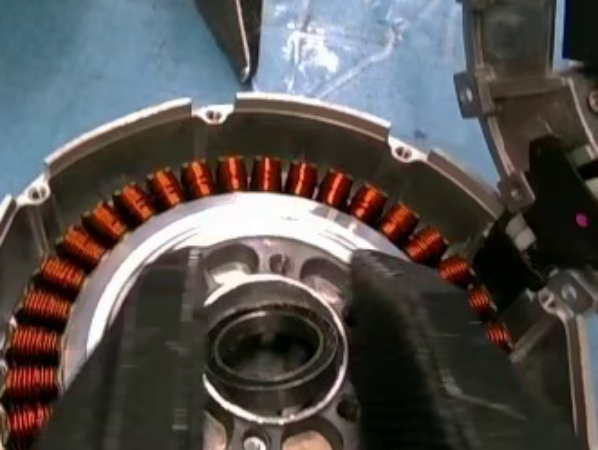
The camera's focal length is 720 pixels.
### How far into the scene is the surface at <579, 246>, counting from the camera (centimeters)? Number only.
11.0

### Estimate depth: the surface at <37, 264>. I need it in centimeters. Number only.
10.8

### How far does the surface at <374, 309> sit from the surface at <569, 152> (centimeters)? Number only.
4.3

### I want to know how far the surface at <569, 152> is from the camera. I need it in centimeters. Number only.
11.0

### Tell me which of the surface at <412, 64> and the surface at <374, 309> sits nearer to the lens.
surface at <374, 309>

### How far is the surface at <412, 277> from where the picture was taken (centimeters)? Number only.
9.0

